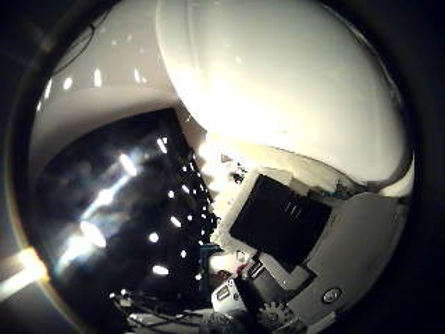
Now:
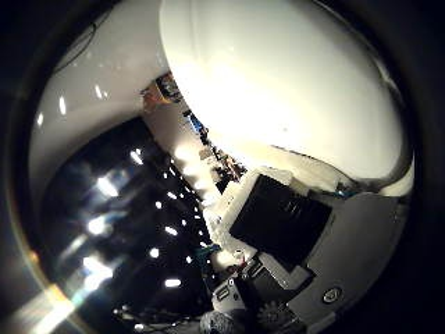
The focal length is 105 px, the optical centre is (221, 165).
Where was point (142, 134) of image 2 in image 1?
[171, 125]
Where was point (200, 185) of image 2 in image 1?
[215, 187]
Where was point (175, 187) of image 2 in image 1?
[191, 182]
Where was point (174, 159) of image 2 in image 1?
[196, 155]
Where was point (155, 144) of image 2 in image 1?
[181, 136]
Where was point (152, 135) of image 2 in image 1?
[180, 128]
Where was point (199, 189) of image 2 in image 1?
[213, 190]
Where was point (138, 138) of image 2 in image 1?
[167, 127]
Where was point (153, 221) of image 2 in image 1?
[161, 208]
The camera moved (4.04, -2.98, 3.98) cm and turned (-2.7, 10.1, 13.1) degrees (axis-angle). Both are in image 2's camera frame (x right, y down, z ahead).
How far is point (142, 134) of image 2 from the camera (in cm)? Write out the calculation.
Match in image 1: (171, 125)
Lens distortion: too large to triangulate
Depth: about 408.8 cm
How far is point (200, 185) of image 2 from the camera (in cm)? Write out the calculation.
Match in image 1: (215, 187)
Lens distortion: small
Corrected for the turn = (215, 187) rotated by (2.7, -10.1, -13.1) degrees = (201, 185)
Parallax in x = 201 - 200 = 1 px, too small to triangulate
Depth: about 685.0 cm
